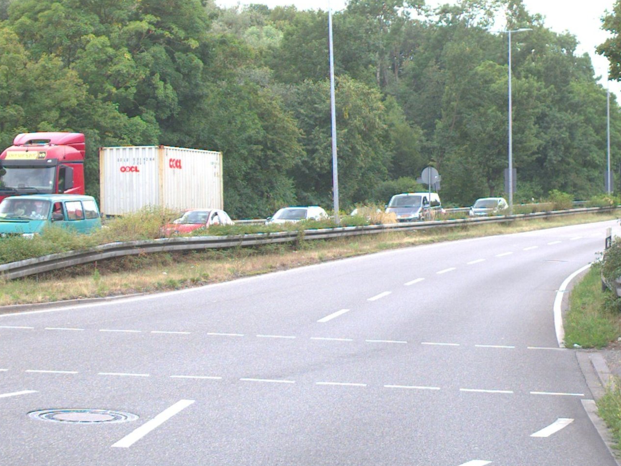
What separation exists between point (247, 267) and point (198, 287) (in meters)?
5.67

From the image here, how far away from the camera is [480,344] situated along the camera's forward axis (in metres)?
21.5

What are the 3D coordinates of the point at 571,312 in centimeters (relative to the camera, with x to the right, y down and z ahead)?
(450, 136, 2885)

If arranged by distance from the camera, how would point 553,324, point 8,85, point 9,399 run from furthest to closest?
point 8,85 → point 553,324 → point 9,399

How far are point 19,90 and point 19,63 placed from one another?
3598 millimetres

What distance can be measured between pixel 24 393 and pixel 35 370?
200 centimetres

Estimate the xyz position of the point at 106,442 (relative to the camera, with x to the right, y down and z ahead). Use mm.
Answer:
(-1404, 1431, 11529)

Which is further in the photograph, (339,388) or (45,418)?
(339,388)

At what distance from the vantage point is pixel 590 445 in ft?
39.9

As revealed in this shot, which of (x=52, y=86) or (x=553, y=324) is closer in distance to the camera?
(x=553, y=324)

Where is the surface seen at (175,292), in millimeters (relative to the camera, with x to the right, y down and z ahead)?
(-2467, 1081, 30555)

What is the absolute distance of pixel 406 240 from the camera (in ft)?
194

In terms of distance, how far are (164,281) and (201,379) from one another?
1673 centimetres

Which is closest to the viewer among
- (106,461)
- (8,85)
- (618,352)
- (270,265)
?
(106,461)

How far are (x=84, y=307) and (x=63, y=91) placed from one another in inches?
2102

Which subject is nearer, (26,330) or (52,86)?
(26,330)

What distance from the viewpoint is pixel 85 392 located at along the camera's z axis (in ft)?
48.0

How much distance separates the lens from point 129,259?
120 feet

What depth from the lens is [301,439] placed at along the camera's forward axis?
39.2 feet

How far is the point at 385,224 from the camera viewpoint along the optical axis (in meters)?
61.3

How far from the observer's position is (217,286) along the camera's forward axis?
32.9 meters

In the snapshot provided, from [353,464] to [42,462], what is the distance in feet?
6.51

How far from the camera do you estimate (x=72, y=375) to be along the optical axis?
1602 centimetres
